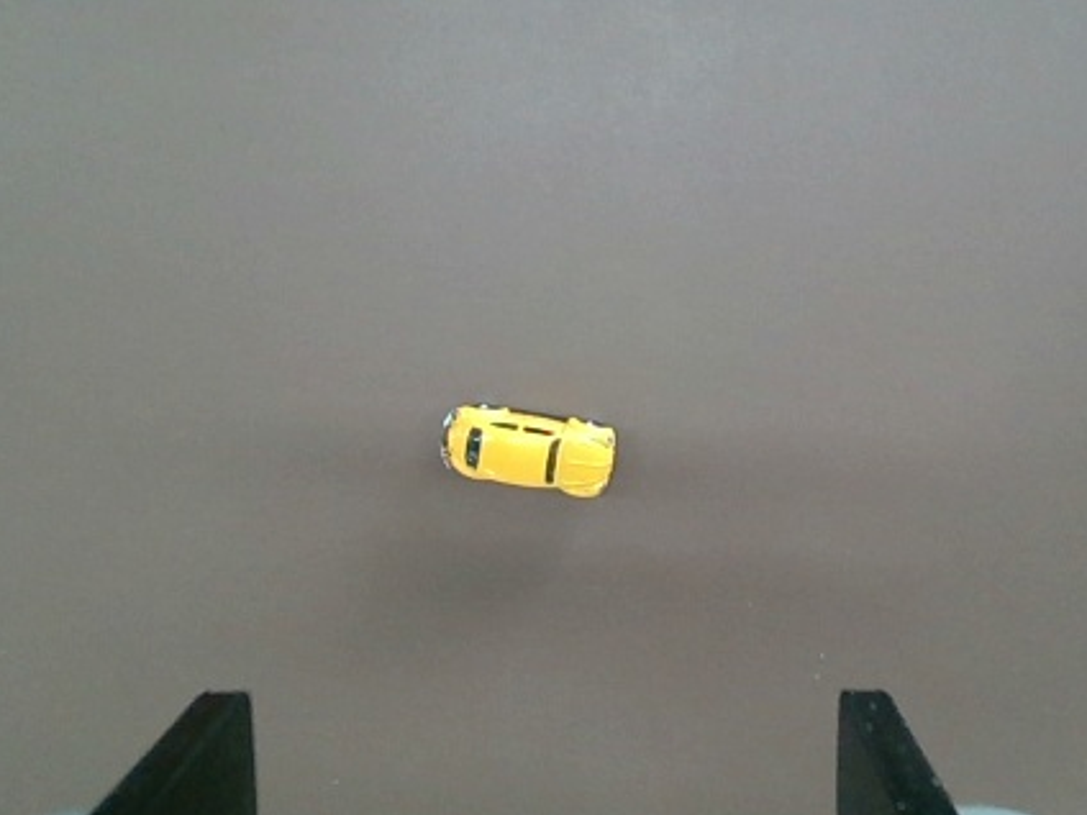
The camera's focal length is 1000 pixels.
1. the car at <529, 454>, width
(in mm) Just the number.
47
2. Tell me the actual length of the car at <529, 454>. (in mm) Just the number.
110
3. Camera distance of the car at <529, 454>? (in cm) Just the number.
61
